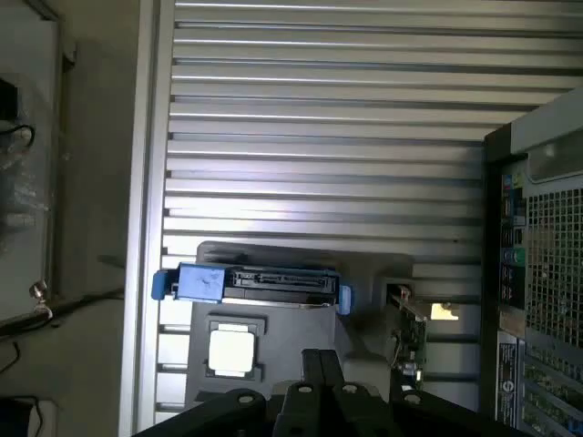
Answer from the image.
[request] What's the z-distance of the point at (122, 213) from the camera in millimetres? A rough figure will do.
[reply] 1204 mm
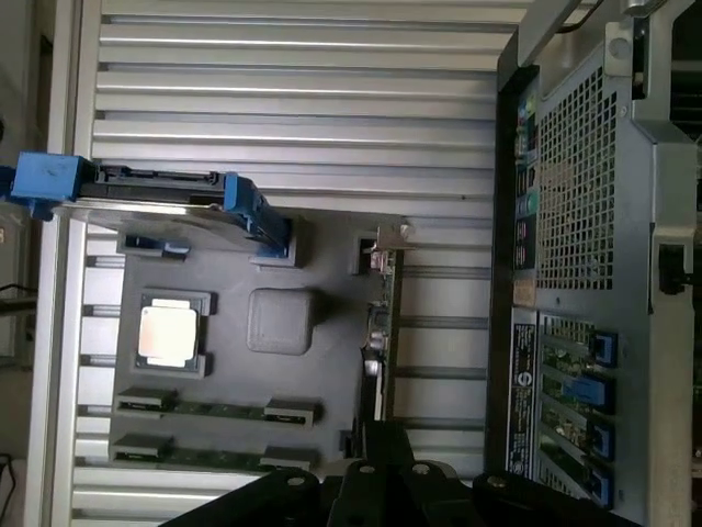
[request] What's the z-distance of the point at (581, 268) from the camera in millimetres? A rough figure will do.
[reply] 223 mm
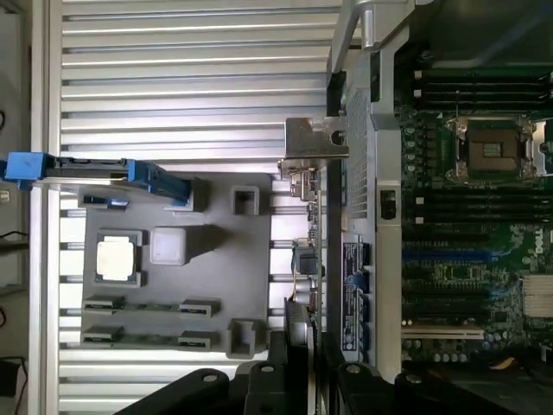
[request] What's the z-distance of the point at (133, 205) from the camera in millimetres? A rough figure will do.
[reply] 402 mm
